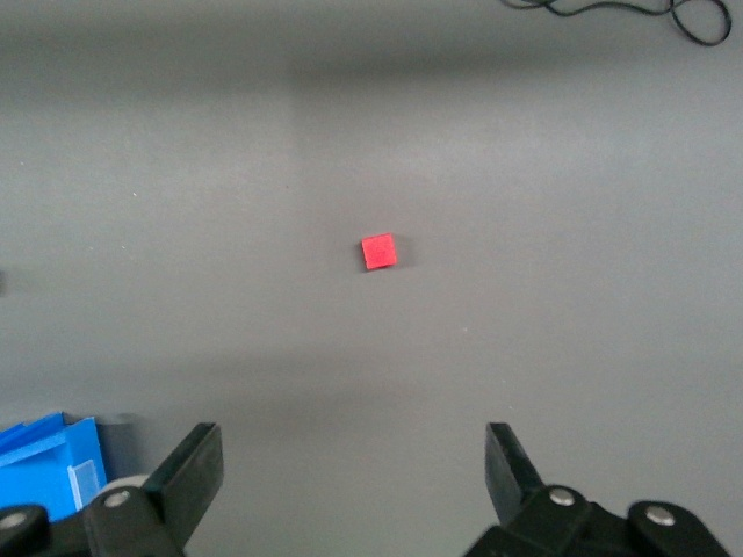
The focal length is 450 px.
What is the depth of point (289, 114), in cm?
54.7
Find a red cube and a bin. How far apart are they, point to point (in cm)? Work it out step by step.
Red cube: pixel (377, 251), depth: about 55.6 cm
Bin: pixel (48, 465), depth: about 58.2 cm
Gap across the image: about 51.4 cm
Depth gap = 58.2 - 55.6 = 2.6 cm
Total distance = sqrt(gap across the image^2 + depth gap^2) = sqrt(51.4^2 + 2.6^2) = 51.5 cm
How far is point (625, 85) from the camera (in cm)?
53.2
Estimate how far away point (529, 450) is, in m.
0.591
